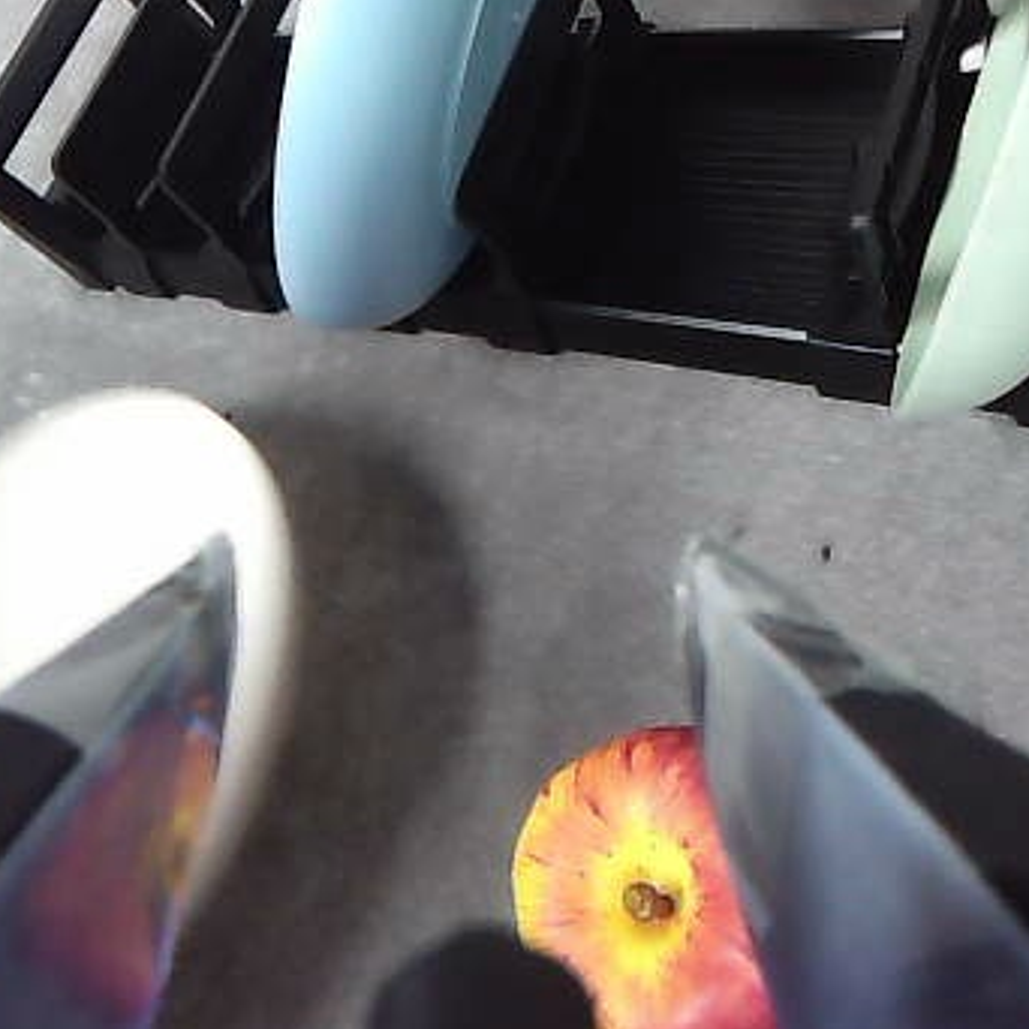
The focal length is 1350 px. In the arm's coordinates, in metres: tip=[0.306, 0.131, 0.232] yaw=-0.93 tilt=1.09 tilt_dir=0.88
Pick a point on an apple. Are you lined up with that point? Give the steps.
Apple: pixel (624, 883)
Going straight down, the gripper lands at: (881, 1026)
Offset right in the image ≈ -0.036 m
Offset up in the image ≈ 0.017 m
Image right, in the arm's axes = (cos(yaw), sin(yaw)) = (cos(-0.93), sin(-0.93)) = (0.598, -0.802)
Image up, in the arm's axes = (-sin(yaw), cos(yaw)) = (0.802, 0.598)
Move = offset right × image right + offset up × image up = -0.036 × (0.598, -0.802) + 0.017 × (0.802, 0.598) = (-0.008, 0.039) m
Goal = tip + move = (0.306, 0.131) + (-0.008, 0.039) = (0.298, 0.170) m
Distance to move = √((-0.008)² + 0.039²) = 0.040 m
Lined up (within 0.02 m)? 0.040 ≥ 0.02, so no
